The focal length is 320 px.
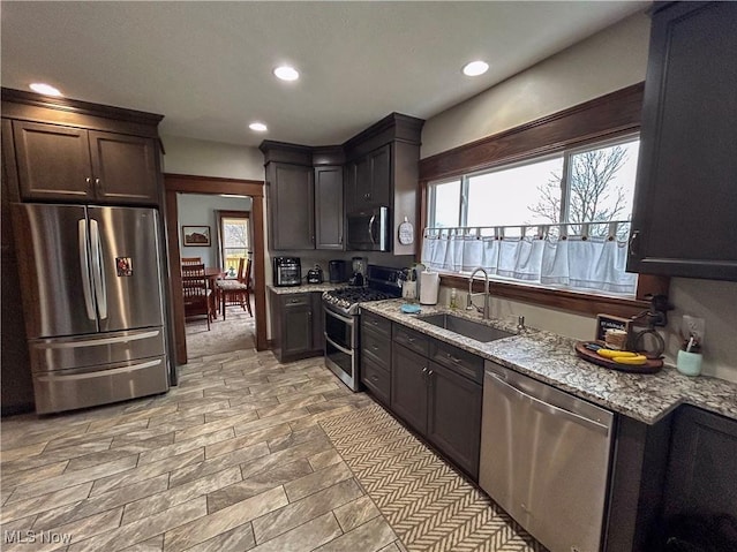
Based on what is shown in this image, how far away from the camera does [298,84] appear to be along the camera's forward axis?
2.37 m

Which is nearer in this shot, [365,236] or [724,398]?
[724,398]

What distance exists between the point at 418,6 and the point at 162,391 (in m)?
3.60

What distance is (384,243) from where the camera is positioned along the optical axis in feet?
10.4

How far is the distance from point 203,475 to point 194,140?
339 centimetres

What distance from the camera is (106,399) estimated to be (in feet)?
9.35

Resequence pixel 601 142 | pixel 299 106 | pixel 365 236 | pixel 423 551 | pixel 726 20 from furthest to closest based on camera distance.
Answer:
pixel 365 236 → pixel 299 106 → pixel 601 142 → pixel 423 551 → pixel 726 20

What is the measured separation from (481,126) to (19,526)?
381cm

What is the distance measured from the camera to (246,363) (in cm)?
390

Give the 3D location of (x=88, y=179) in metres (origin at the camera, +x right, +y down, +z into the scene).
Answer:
(-2.38, -0.82, 2.73)

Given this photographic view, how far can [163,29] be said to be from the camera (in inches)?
68.2

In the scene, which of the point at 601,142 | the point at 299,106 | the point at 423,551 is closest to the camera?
the point at 423,551

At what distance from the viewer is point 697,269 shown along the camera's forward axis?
128 cm

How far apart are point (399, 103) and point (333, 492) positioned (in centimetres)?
290

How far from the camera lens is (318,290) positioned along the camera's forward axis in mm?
3866

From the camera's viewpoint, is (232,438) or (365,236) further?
(365,236)

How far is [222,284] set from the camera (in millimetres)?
6185

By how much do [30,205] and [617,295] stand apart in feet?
13.5

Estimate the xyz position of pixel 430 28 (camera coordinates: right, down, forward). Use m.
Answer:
(0.34, -1.34, 1.73)

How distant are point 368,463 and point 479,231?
6.30ft

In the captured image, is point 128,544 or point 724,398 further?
point 128,544

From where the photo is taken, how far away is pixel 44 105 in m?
2.55

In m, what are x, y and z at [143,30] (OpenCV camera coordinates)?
(-1.22, -1.33, 1.74)
